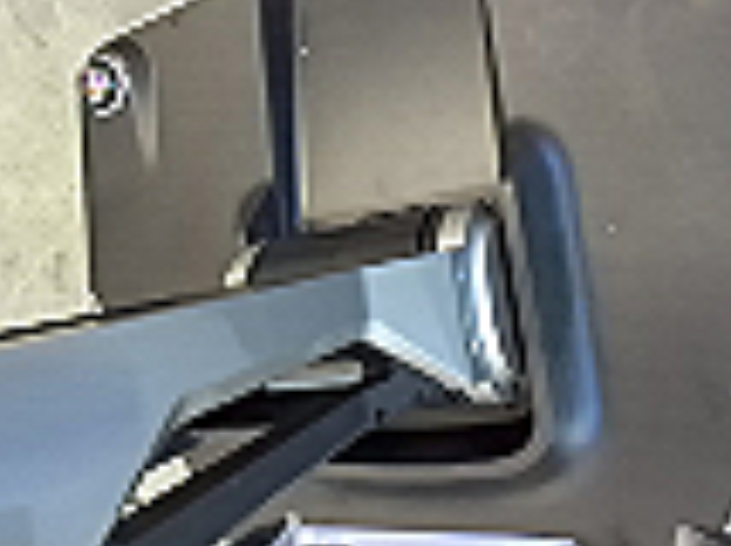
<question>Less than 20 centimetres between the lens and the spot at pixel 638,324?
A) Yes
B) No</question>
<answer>B) No</answer>
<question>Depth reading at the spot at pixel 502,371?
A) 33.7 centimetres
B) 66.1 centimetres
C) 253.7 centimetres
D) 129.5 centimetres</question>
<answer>A) 33.7 centimetres</answer>
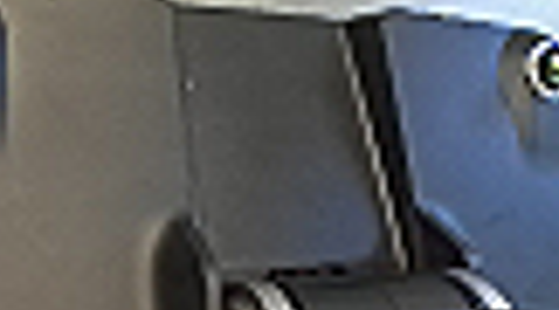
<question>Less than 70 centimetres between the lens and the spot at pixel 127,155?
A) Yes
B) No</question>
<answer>A) Yes</answer>
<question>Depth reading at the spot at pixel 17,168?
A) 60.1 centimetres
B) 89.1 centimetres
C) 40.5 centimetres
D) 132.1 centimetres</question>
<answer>C) 40.5 centimetres</answer>
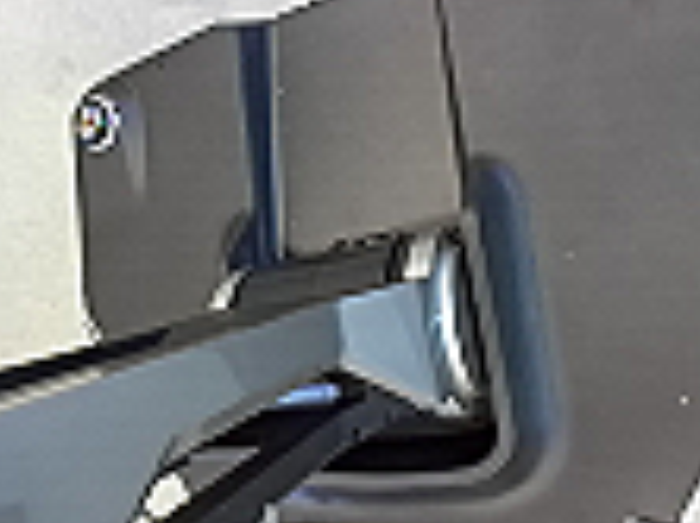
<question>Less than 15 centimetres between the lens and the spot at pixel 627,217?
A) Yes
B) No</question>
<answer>B) No</answer>
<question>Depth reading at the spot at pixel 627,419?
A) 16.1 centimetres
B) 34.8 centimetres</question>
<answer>B) 34.8 centimetres</answer>
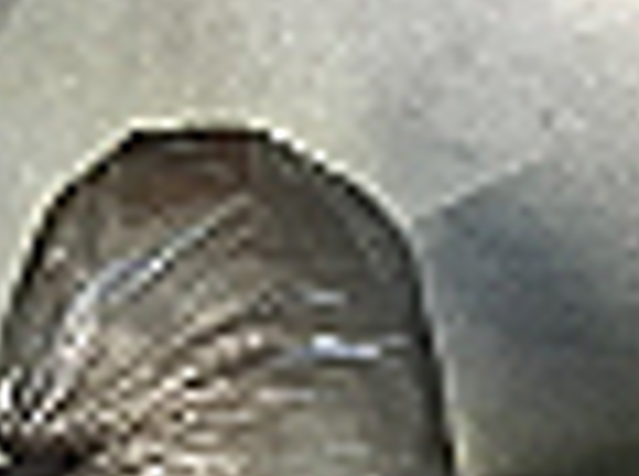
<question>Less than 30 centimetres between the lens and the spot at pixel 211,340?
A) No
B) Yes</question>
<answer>A) No</answer>
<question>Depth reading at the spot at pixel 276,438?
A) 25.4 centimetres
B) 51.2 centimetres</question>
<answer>B) 51.2 centimetres</answer>
